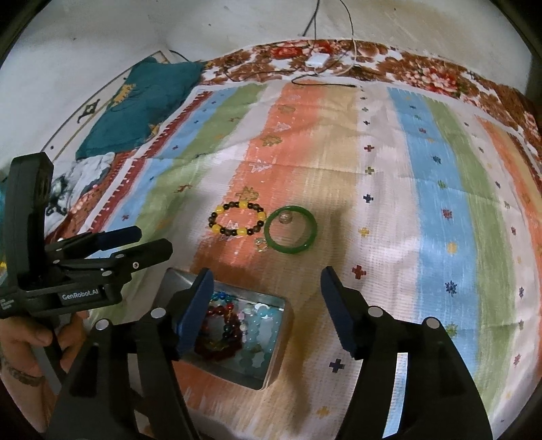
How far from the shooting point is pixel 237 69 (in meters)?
0.698

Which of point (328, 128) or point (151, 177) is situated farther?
point (151, 177)

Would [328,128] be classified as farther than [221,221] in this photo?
Yes

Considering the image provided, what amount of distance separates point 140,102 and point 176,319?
2.719ft

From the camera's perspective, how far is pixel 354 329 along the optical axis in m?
0.071

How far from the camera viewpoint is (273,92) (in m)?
0.529

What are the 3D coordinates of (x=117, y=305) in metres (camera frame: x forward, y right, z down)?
(0.260, -0.256, 0.140)

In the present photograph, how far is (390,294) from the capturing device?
20.7 centimetres

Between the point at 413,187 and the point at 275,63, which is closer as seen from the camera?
the point at 413,187

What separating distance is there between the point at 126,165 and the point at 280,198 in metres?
0.491

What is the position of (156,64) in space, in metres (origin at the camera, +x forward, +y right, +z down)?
(0.698, -0.566, -0.784)

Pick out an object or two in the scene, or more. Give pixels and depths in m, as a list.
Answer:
- teal pillow (142, 102): 0.571 m

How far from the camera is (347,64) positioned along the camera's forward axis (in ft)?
1.841

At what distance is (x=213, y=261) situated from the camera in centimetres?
28.2

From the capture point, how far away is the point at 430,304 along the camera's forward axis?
184 millimetres

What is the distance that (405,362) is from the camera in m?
0.154

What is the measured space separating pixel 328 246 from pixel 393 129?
30.8 cm

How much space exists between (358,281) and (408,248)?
0.085 metres
